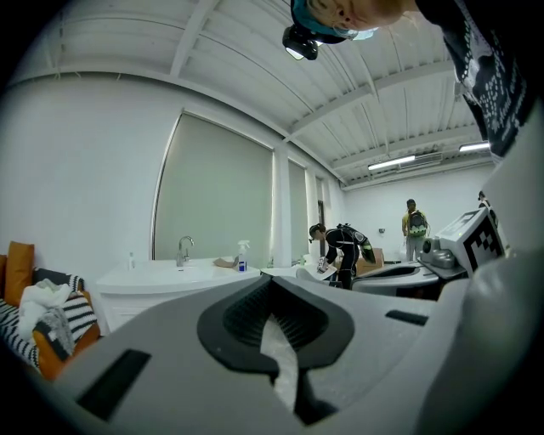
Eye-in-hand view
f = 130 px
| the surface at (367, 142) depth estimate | 2.2 m. |
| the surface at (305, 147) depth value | 2.3 m. |
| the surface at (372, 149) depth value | 2.4 m. |
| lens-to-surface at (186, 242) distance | 1.2 m. |
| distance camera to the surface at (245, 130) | 1.7 m. |
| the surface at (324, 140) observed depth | 2.4 m. |
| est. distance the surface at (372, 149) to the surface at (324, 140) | 1.3 m. |
